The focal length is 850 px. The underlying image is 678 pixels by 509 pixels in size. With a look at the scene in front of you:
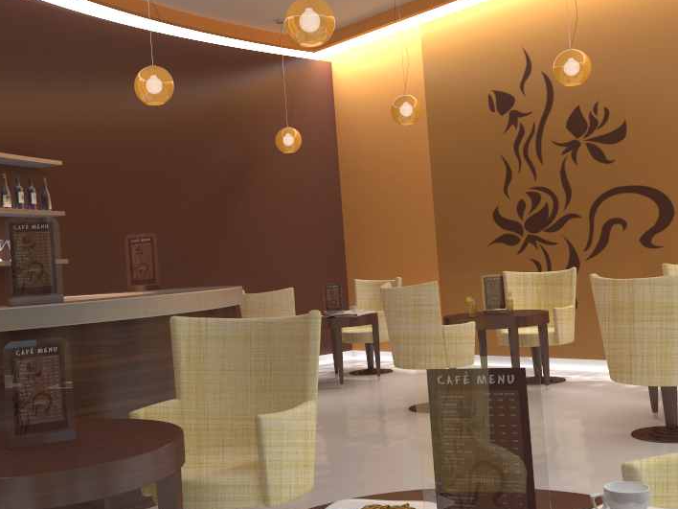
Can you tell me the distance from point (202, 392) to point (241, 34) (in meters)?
6.85

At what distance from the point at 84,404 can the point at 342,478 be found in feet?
5.18

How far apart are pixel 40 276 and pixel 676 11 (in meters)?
6.14

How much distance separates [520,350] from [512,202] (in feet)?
5.06

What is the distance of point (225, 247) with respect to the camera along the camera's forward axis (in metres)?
9.50

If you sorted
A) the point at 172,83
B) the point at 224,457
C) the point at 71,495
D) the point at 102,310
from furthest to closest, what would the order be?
the point at 172,83 > the point at 102,310 > the point at 224,457 > the point at 71,495

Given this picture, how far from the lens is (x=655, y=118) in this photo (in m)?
7.81

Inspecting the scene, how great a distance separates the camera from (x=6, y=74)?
7.15 metres

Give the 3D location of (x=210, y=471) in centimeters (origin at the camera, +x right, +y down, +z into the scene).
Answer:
(-47, 79, 310)

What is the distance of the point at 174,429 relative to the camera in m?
2.79

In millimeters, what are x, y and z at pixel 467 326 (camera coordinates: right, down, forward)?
(981, 548, 6552)

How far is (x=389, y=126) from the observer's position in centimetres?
1020

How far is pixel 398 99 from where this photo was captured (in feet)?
26.8

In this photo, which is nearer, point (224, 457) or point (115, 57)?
point (224, 457)

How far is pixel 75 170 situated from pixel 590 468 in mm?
5365

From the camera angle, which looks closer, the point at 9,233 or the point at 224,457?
the point at 224,457

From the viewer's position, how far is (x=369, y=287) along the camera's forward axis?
31.7 ft

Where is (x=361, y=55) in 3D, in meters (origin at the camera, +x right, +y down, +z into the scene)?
(0.28, -2.46, 10.49)

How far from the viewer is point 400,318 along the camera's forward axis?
21.5 feet

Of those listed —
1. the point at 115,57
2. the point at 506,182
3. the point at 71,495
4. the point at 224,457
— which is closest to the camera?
the point at 71,495

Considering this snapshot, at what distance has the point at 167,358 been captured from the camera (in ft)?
13.7

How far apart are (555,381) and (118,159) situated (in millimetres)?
4680

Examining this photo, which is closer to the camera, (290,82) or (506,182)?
(506,182)
